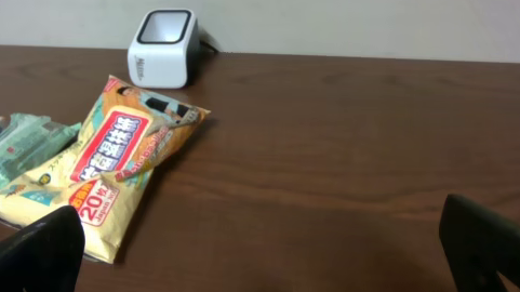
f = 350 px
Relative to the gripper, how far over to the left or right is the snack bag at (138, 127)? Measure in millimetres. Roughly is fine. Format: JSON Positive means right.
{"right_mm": -114}

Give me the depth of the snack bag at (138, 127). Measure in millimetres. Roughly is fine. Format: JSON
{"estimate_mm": 342}

